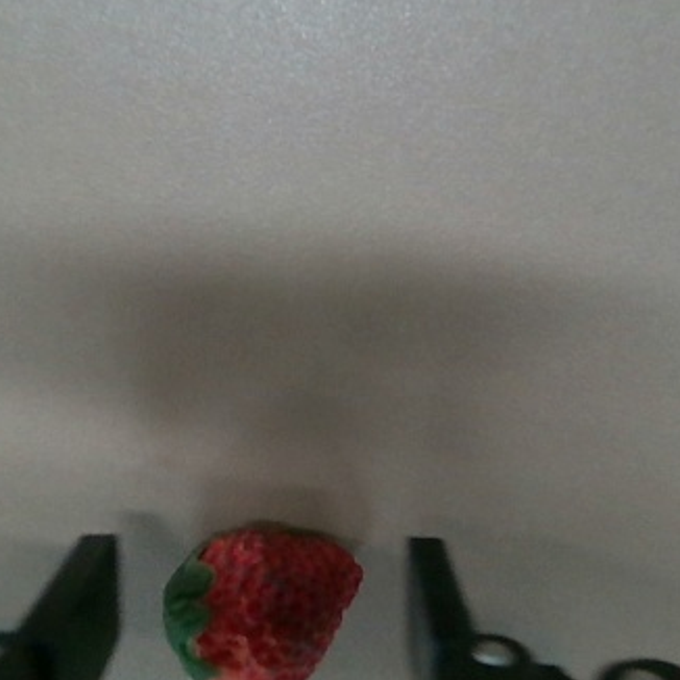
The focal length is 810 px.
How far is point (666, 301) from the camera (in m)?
0.161
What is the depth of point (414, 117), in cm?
15.4
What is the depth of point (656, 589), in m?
0.172
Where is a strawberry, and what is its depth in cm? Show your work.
Position in the image: (259, 597)
Endpoints: (180, 569), (325, 647)
Size in pixels = √((325 - 180)² + (647 - 569)²) = 165 px
True size ≈ 3.1 cm
Distance from the camera = focal length × true size / size in pixels = 810 × 3.1 / 165 = 15.2 cm
